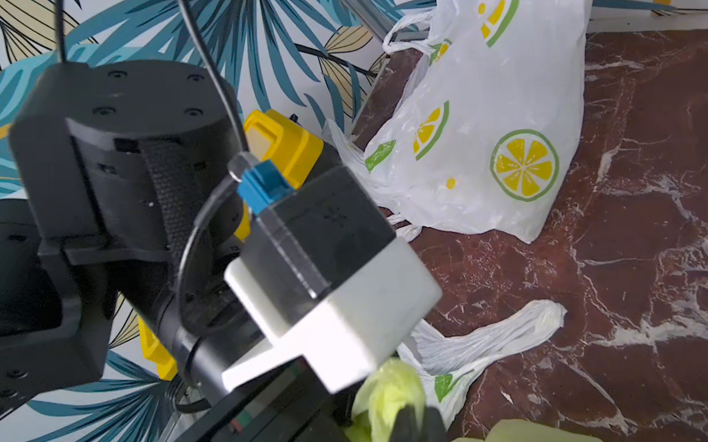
Find the depth of the surface at (505, 301). Tell me briefly. About 40.9 centimetres from the camera.
Would you say the surface at (487, 191) is behind the surface at (230, 316), depth-wise, from the camera's view? yes
Could you tell me how far apart the surface at (505, 301) and the surface at (230, 316) really are? Tell me briefly. About 31.7 centimetres.
